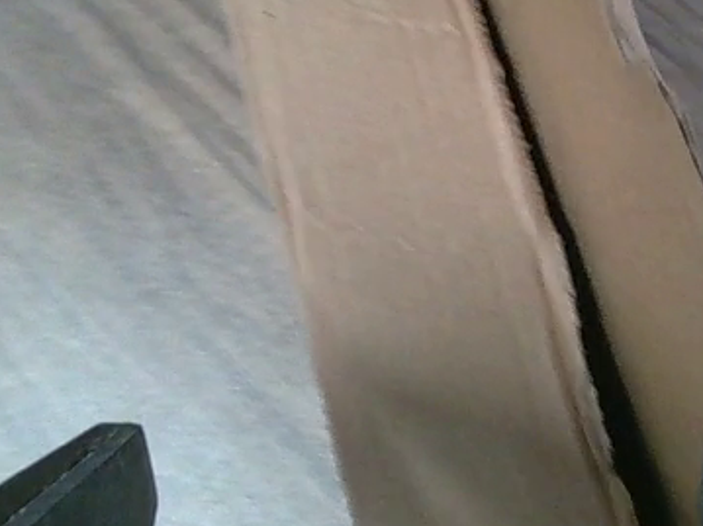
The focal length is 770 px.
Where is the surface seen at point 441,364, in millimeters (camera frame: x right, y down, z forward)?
(16, 18, 136)

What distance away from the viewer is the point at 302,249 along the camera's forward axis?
0.142 m

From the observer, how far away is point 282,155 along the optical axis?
14.4cm

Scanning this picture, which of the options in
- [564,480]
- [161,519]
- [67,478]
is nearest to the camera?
[67,478]

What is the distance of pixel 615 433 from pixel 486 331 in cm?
3.0

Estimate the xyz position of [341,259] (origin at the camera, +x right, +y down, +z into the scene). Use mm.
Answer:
(-2, -1, 141)

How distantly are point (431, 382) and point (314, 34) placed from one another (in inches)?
2.71

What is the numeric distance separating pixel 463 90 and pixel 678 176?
0.055m

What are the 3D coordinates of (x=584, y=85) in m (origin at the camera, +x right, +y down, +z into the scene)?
(0.035, -0.027, 0.111)

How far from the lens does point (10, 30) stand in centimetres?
24.7

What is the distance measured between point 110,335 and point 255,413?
0.049 meters

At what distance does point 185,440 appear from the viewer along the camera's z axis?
0.231 m

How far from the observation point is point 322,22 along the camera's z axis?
14.5 cm

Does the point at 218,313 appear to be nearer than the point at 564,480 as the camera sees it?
No

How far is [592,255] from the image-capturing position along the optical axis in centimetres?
13.0

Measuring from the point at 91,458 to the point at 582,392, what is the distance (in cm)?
8.2

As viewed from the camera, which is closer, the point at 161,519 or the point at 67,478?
the point at 67,478

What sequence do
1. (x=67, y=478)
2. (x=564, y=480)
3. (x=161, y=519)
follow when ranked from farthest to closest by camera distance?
(x=161, y=519) → (x=564, y=480) → (x=67, y=478)

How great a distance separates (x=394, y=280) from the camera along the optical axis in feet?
0.455

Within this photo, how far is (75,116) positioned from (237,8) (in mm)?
115

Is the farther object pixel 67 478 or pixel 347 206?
pixel 347 206

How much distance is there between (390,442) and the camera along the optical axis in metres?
0.137

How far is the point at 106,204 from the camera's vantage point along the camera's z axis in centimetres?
23.9
